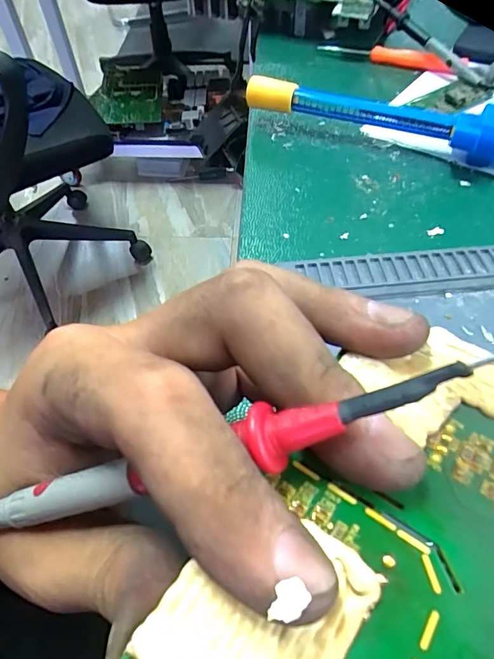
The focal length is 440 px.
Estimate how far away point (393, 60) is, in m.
0.37
